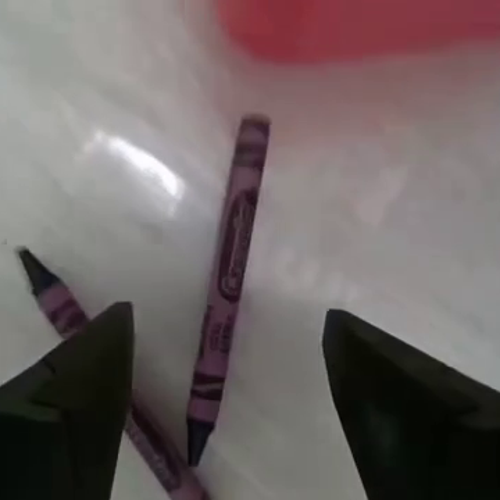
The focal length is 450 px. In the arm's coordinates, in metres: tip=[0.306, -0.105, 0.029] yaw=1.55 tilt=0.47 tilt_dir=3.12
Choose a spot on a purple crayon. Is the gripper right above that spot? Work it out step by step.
Purple crayon: at (227, 279)
Where the gripper would land: (228, 326)
Offset right in the image ~ 0.000 m
Offset up in the image ~ 0.012 m
Image right, in the arm's axes = (cos(yaw), sin(yaw)) = (cos(1.55), sin(1.55)) = (0.021, 1.000)
Image up, in the arm's axes = (-sin(yaw), cos(yaw)) = (-1.000, 0.021)
Move = offset right * image right + offset up * image up = 0.000 * (0.021, 1.000) + 0.012 * (-1.000, 0.021) = (-0.012, 0.000) m
Goal = tip + move = (0.306, -0.105) + (-0.012, 0.000) = (0.294, -0.105) m
Distance to move = sqrt((-0.012)**2 + 0.000**2) = 0.012 m
Lined up (within 0.02 m)? 0.012 < 0.02, so yes
